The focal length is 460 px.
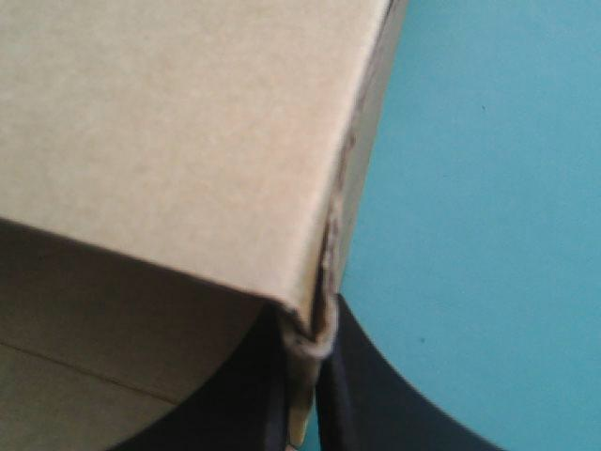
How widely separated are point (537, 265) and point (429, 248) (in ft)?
0.200

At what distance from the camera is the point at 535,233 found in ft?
0.909

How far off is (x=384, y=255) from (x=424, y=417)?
0.671ft

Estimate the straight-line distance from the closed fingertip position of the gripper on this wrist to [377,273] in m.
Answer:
0.150

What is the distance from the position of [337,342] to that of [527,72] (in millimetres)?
309

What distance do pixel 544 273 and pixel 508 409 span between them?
3.09 inches

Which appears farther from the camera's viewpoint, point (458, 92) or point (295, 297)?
point (458, 92)

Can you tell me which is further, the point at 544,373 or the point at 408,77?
the point at 408,77

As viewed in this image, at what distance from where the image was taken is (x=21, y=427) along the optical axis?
0.782ft

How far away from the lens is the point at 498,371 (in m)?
0.242

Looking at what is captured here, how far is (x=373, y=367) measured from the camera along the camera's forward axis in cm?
8.4

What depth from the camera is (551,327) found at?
9.91 inches

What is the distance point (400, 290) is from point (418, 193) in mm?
65

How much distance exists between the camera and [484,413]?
23.3 cm

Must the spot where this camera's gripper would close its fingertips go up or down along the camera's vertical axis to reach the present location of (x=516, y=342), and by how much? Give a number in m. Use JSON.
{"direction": "down", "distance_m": 0.042}

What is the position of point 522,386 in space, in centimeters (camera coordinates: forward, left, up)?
(23.8, -11.3, -9.3)

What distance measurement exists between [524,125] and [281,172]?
10.69 inches

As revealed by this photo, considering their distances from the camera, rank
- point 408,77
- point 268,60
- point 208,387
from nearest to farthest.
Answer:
1. point 208,387
2. point 268,60
3. point 408,77

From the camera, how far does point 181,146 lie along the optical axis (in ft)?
0.312

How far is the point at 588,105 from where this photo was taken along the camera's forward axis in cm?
31.9

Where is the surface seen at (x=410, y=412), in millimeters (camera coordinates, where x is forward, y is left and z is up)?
(70, -17, -31)

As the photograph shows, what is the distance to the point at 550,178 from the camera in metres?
0.294

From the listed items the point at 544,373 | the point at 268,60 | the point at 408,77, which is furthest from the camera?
the point at 408,77

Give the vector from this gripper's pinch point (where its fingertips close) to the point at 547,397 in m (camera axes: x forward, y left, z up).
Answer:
(0.113, -0.124, -0.066)

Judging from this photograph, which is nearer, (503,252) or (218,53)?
(218,53)

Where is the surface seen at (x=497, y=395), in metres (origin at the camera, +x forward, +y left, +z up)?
(0.236, -0.100, -0.097)

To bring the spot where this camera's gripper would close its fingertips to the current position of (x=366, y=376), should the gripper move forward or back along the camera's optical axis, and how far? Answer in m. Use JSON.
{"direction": "back", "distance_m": 0.042}
